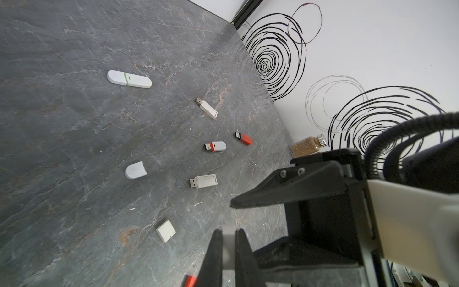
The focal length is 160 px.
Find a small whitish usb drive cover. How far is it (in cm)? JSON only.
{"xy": [206, 108], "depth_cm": 33.7}
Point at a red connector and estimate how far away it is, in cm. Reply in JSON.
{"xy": [243, 138], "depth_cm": 39.2}
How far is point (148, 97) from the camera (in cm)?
25.5
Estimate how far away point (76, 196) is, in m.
0.158
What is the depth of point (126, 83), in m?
0.231
